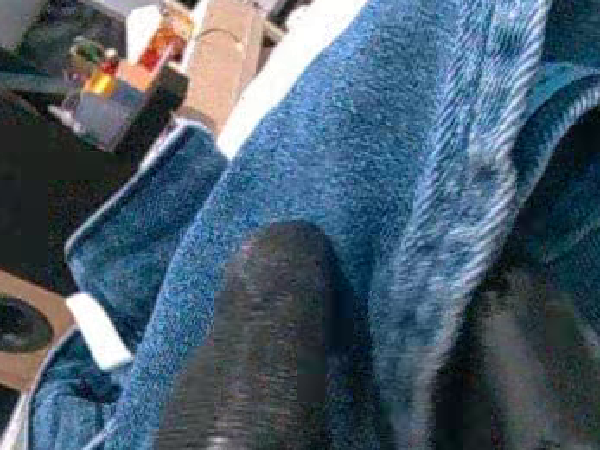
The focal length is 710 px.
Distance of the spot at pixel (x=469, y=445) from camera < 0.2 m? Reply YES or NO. YES
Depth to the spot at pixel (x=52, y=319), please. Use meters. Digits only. 0.820
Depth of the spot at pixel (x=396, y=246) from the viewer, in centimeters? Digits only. 8.1
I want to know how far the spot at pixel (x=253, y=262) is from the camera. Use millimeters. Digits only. 82
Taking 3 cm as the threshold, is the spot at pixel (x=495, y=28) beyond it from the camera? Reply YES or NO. YES
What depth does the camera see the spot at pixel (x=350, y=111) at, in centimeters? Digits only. 9.7
